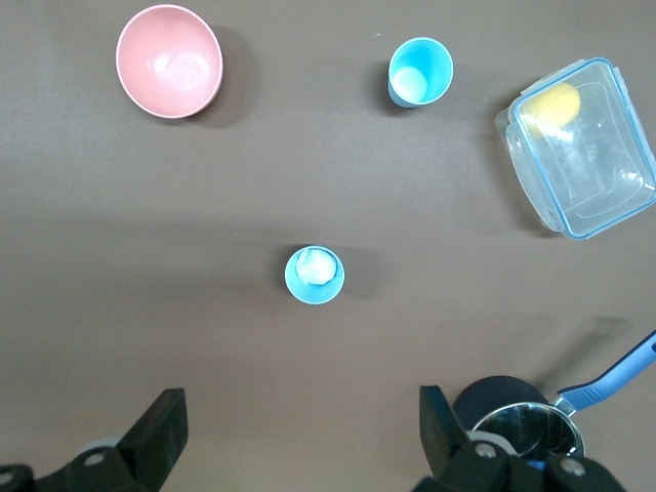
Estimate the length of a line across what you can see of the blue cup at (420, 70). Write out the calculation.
Physical size ≈ 8.5 cm
Edges: (420, 37), (420, 105)
Size in pixels = 105 - 37 = 68 px
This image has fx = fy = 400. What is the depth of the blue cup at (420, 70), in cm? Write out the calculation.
Distance from the camera = focal length · physical size / size in pixels = 400 · 8.5 / 68 = 50.0 cm
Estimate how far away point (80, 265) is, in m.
0.594
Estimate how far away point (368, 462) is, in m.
0.647
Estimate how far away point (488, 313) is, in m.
0.597
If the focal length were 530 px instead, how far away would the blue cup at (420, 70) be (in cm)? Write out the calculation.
Distance from the camera = focal length · physical size / size in pixels = 530 · 8.5 / 68 = 66.2 cm
